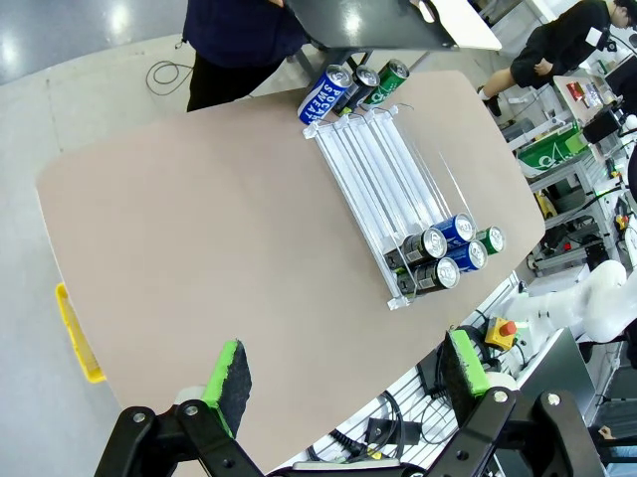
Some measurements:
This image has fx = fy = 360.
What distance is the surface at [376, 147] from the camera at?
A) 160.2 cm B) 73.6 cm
B
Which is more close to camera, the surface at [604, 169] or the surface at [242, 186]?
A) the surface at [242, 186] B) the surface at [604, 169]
A
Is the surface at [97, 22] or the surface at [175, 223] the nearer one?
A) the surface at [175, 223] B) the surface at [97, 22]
A
